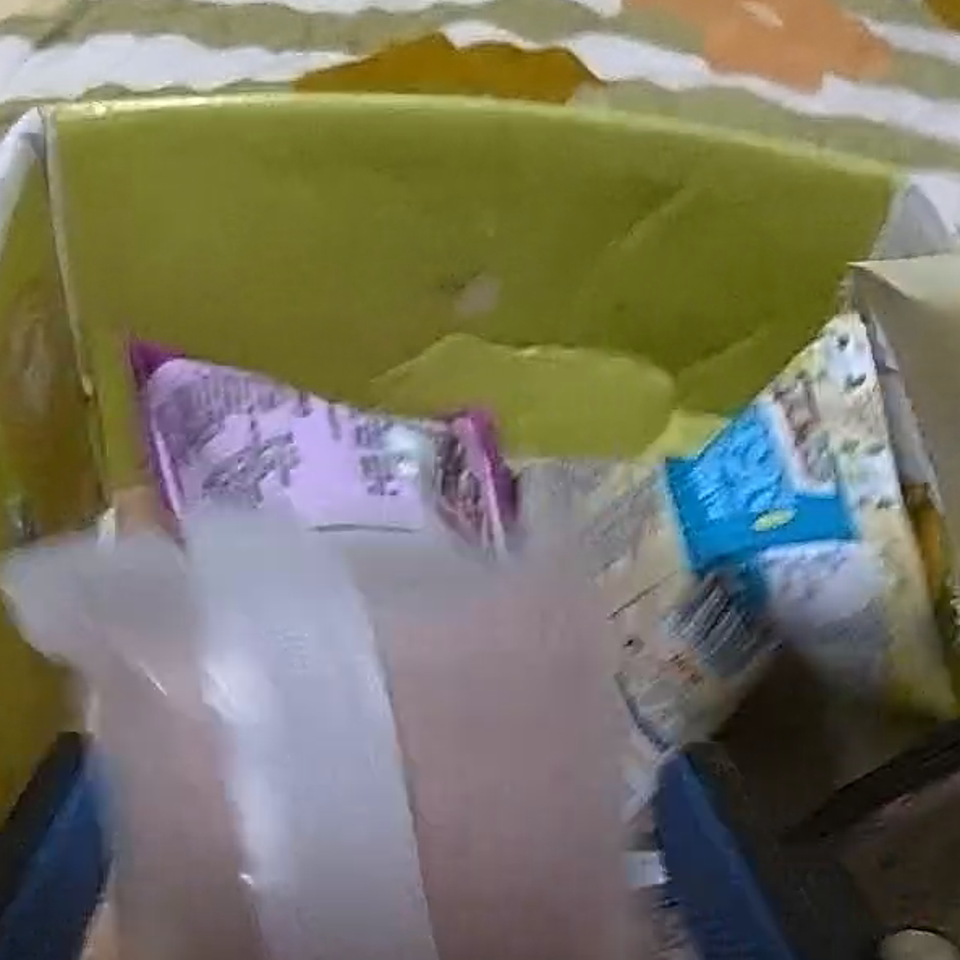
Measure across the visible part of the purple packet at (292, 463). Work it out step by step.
Actual span ≈ 9.3 cm
Edge pixels: (146, 432), (518, 511)
Apparent span = √((518 - 146)² + (511 - 432)²) = 380 px
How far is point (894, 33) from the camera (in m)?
0.872
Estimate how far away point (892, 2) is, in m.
0.908
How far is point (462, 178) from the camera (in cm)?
25.4
